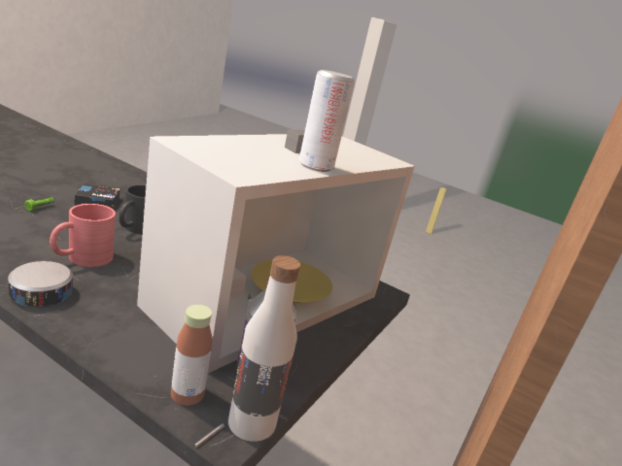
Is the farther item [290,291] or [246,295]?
[246,295]

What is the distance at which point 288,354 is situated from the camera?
0.536m

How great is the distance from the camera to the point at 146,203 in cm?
69.9

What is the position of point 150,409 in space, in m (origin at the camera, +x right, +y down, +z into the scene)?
(-0.197, 0.216, 0.589)

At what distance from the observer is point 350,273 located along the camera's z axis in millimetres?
963

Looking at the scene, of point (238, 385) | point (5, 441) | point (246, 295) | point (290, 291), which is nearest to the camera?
point (290, 291)

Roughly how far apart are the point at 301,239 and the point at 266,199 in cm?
16.5

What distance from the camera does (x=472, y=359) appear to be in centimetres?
226.4

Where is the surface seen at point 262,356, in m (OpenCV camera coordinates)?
(-0.053, 0.136, 0.526)

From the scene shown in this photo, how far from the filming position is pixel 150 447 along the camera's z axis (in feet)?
4.871

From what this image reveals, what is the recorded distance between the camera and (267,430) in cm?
57.8

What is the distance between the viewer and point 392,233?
89.1cm

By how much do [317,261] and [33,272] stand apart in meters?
0.510

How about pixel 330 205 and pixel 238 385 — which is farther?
pixel 330 205

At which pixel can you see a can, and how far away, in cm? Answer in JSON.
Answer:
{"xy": [40, 283], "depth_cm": 71.3}

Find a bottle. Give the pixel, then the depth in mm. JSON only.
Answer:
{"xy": [192, 356], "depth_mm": 576}

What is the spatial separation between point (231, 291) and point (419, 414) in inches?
52.58

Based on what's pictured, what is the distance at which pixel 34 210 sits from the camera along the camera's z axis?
38.66 inches

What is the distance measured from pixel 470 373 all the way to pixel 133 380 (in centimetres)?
186.8
